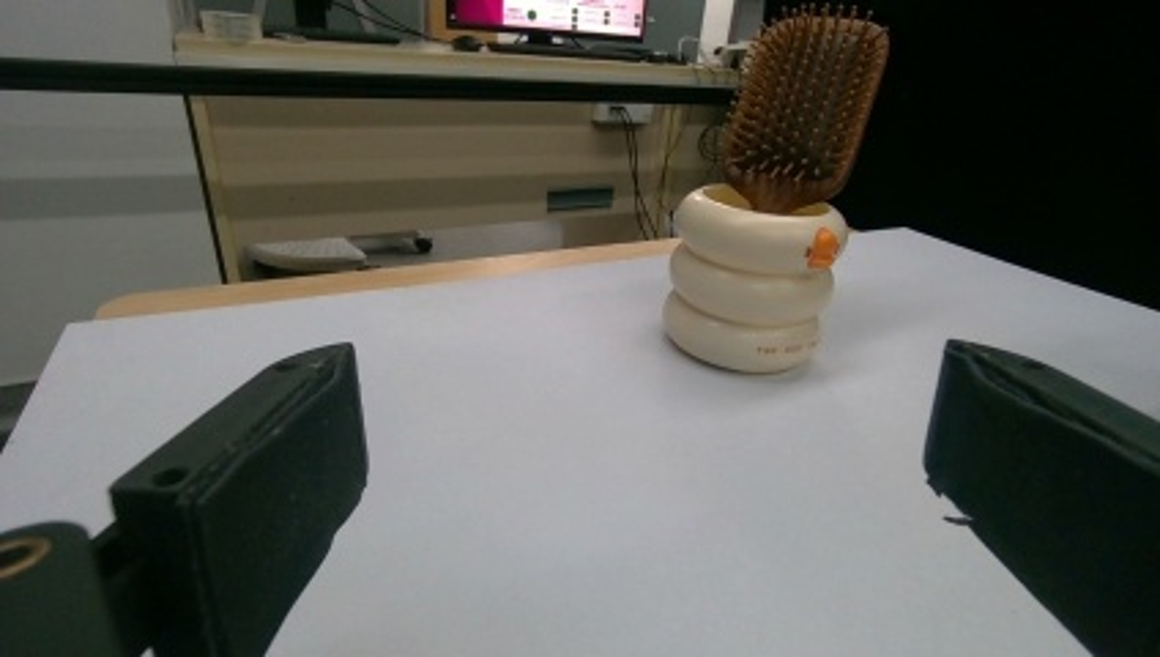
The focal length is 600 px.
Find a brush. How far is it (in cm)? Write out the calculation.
Location: (816, 61)
Endpoints: (740, 88), (863, 126)
Size in the image = √((863 - 740)² + (126 - 88)²) = 129 px
Actual size ≈ 7.8 cm
Depth = focal length × actual size / size in the image = 600 × 7.8 / 129 = 36.3 cm
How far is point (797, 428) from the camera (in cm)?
32.0
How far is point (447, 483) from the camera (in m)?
0.262
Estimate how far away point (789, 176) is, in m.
0.363
